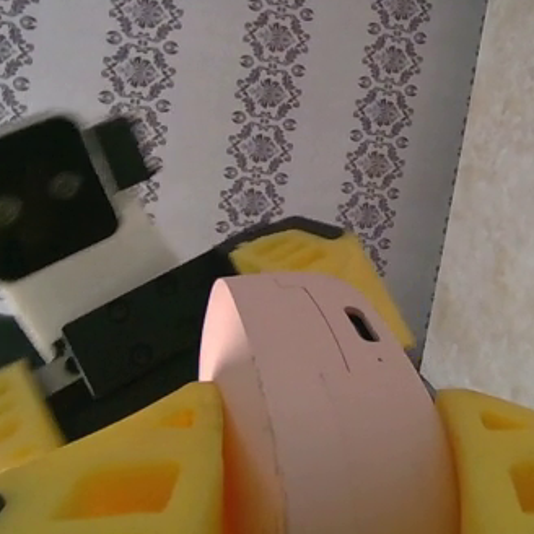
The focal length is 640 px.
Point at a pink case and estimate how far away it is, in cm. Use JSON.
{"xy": [341, 468], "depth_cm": 7.3}
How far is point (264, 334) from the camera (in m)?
0.086
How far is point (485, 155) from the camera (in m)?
0.635
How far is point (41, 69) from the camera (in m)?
0.628
